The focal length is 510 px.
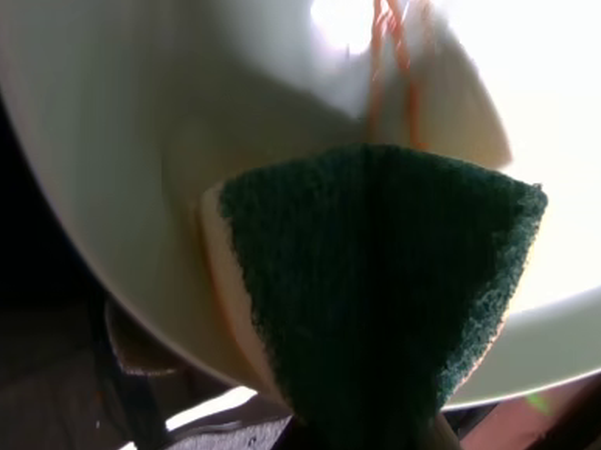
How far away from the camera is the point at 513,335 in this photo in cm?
14.0

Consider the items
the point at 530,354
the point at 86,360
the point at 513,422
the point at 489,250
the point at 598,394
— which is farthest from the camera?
the point at 598,394

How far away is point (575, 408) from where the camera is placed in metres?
0.34

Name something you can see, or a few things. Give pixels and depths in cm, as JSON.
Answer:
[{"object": "sponge", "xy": [376, 272], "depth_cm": 6.8}]

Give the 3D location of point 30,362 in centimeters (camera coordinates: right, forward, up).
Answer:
(-4.2, 8.4, -2.1)

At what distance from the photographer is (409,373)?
67mm

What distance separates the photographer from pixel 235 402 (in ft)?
0.39

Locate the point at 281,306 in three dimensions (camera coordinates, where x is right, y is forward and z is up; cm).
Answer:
(-0.2, 6.8, -1.1)

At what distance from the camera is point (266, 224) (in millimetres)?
67

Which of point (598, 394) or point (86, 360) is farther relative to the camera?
point (598, 394)

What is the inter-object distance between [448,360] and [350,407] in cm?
1.5

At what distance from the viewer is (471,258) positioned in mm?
66

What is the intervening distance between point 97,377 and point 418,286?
60mm

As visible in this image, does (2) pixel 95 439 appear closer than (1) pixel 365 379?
No

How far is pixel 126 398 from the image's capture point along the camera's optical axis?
0.324 feet

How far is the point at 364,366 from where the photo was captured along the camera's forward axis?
0.07 m

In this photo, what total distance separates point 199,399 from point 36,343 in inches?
1.51
